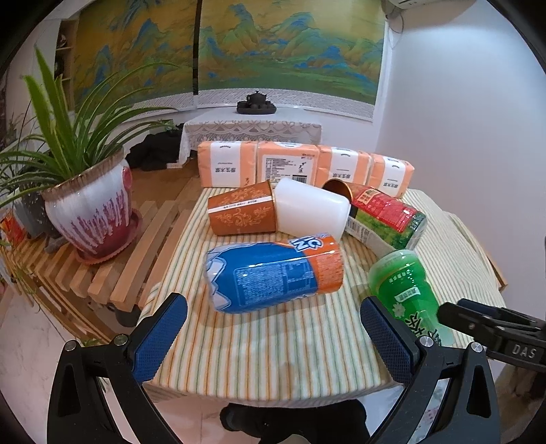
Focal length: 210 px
Does the striped cloth near (273, 341) need to move down or up in the image so that it reaches the orange patterned cup near (239, 213)?
Answer:
up
Which way, left or right, should the slatted wooden rack near (143, 260) be dragged across the image to reach the striped cloth near (273, 341)?
Answer:
right
With the camera as the reference point, is the slatted wooden rack near (143, 260) closer or farther than the striped cloth near (273, 341)?
Answer:
farther
